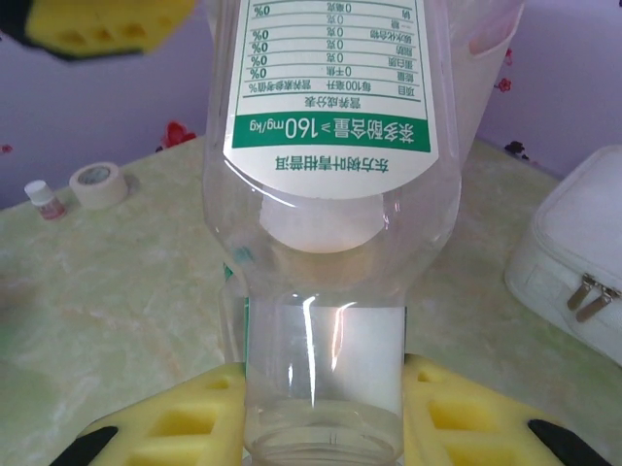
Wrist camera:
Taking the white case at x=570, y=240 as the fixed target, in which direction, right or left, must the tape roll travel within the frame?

right

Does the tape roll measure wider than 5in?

no

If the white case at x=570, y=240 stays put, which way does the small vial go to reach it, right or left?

right

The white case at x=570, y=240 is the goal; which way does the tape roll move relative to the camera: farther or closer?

closer

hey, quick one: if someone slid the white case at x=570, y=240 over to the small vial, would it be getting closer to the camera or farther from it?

farther

